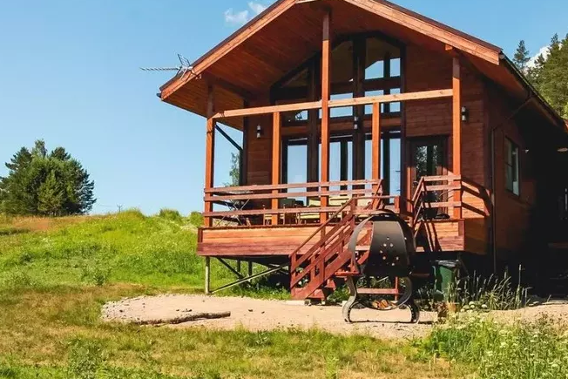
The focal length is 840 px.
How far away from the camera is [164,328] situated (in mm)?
13271

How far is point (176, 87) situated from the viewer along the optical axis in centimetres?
1989

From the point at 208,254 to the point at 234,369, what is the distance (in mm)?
8709

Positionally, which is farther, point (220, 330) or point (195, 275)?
point (195, 275)

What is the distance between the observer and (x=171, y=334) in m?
12.6

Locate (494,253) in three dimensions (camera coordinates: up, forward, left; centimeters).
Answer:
(-135, 1753, -440)

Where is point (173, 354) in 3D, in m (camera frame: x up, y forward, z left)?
(-2.17, 11.06, 1.45)

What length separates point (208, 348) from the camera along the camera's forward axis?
1138cm

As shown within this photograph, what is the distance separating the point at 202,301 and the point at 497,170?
24.1ft

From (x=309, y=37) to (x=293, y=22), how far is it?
31.1 inches

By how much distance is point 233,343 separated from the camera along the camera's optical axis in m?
11.7

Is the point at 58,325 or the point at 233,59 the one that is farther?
the point at 233,59

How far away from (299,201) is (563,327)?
8.41m

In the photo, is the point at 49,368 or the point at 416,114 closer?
the point at 49,368

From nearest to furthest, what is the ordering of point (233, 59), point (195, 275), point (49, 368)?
point (49, 368)
point (233, 59)
point (195, 275)

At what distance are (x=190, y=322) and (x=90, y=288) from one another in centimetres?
472

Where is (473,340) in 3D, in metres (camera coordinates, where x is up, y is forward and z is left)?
(-1.89, 10.47, -2.37)

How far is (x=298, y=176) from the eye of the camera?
2016cm

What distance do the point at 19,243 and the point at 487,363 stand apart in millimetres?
25798

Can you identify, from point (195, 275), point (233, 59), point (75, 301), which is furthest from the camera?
point (195, 275)

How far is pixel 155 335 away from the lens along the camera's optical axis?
1260 cm

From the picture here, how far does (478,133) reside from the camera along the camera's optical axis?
707 inches

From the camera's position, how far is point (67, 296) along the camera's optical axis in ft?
54.1
